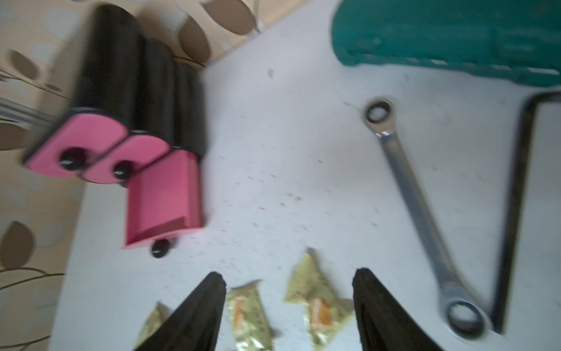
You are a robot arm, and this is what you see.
**Question:** Describe the move, relative to the hand, that would put the fingertips at the pale yellow packet @ [250, 324]. Tell me briefly.
**Answer:** 46 mm left, 193 mm down and 83 mm forward.

